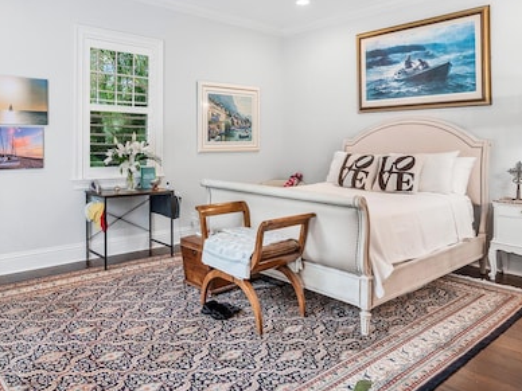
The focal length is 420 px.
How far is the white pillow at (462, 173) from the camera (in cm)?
401.6
